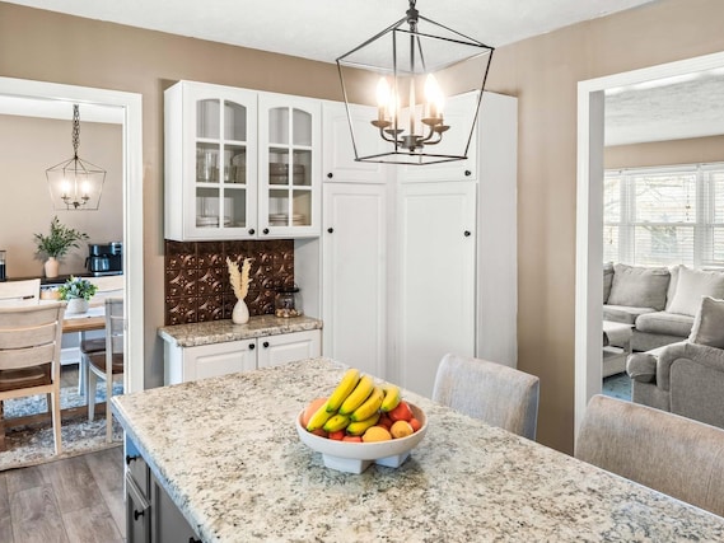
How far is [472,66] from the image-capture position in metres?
3.77

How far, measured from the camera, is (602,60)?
3048 mm

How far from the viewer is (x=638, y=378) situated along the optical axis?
4018 millimetres

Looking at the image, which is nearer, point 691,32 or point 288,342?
point 691,32

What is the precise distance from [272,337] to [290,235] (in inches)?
24.1

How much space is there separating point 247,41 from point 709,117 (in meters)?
4.67

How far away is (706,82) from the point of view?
4.40m

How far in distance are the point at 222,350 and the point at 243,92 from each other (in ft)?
4.71

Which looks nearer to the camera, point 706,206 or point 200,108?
point 200,108

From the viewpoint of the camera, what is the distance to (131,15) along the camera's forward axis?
10.1ft

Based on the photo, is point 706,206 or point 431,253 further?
point 706,206

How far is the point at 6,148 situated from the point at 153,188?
344 cm

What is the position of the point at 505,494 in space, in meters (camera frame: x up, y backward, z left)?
(-0.50, -1.33, -0.32)

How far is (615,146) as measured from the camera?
7.87 meters

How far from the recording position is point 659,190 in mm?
7511

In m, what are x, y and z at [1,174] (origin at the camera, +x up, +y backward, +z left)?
(0.94, -5.83, 3.50)

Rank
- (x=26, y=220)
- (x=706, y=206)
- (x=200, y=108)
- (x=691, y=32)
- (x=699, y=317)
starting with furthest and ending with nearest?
1. (x=706, y=206)
2. (x=26, y=220)
3. (x=699, y=317)
4. (x=200, y=108)
5. (x=691, y=32)

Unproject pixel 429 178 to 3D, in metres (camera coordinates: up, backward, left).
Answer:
(0.57, -3.66, -0.41)

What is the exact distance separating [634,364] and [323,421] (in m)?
3.22

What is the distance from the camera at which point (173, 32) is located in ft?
11.0

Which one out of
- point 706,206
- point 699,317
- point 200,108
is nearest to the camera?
point 200,108

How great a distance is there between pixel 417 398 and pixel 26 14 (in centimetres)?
269

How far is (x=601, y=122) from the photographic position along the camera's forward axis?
3200 millimetres
